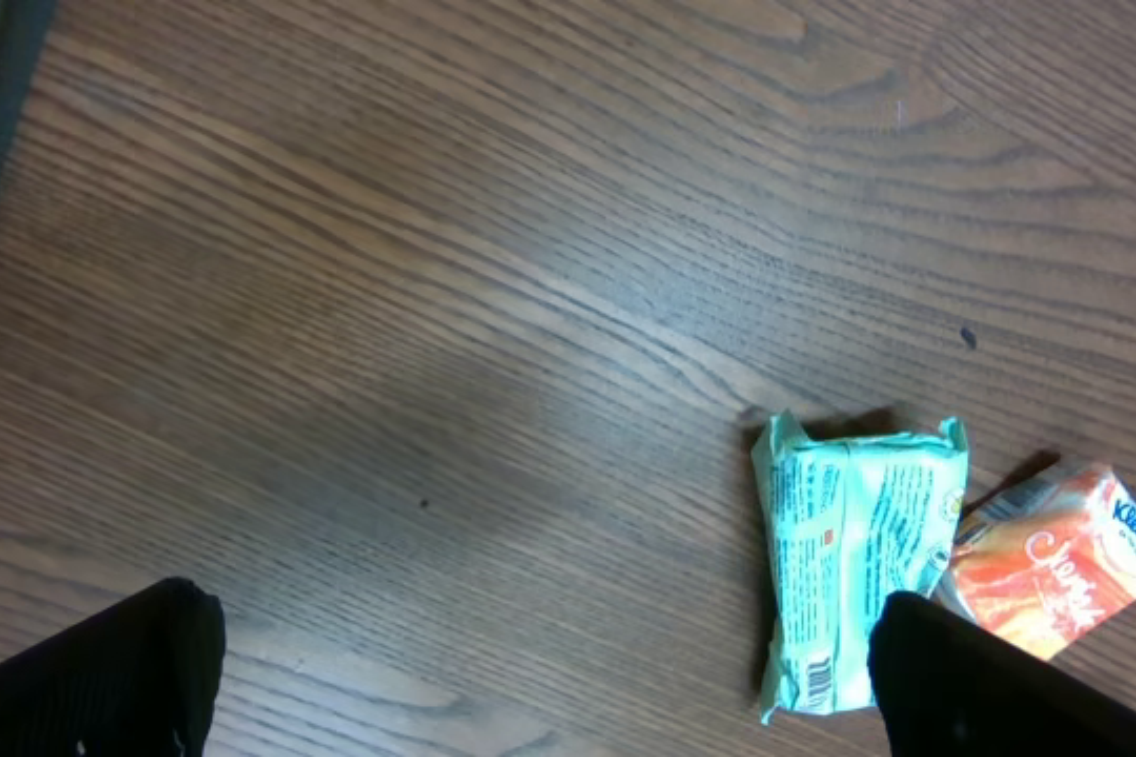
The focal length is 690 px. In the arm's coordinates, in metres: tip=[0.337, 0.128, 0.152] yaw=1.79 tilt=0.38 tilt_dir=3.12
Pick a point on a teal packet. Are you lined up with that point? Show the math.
Teal packet: at (863, 495)
Spot straight below the gripper: (499, 433)
Gap right in the picture ≈ 0.123 m
Gap up in the picture ≈ -0.017 m
Picture right, in the arm's axes = (cos(yaw), sin(yaw)) = (cos(1.79), sin(1.79)) = (-0.217, 0.976)
Picture up, in the arm's axes = (-sin(yaw), cos(yaw)) = (-0.976, -0.217)
Move = gap right × picture right + gap up × picture up = 0.123 × (-0.217, 0.976) + (-0.017) × (-0.976, -0.217) = (-0.010, 0.124) m
Goal = tip + move = (0.337, 0.128) + (-0.010, 0.124) = (0.327, 0.252) m
Distance to move = √((-0.010)² + 0.124²) = 0.124 m
Lined up (within 0.02 m)? 0.124 ≥ 0.02, so no
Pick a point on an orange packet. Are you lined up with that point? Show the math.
Orange packet: at (1059, 556)
Spot straight below the gripper: (499, 433)
Gap right in the picture ≈ 0.202 m
Gap up in the picture ≈ -0.042 m
Picture right, in the arm's axes = (cos(yaw), sin(yaw)) = (cos(1.79), sin(1.79)) = (-0.217, 0.976)
Picture up, in the arm's axes = (-sin(yaw), cos(yaw)) = (-0.976, -0.217)
Move = gap right × picture right + gap up × picture up = 0.202 × (-0.217, 0.976) + (-0.042) × (-0.976, -0.217) = (-0.003, 0.206) m
Goal = tip + move = (0.337, 0.128) + (-0.003, 0.206) = (0.334, 0.334) m
Distance to move = √((-0.003)² + 0.206²) = 0.206 m
Lined up (within 0.02 m)? 0.206 ≥ 0.02, so no
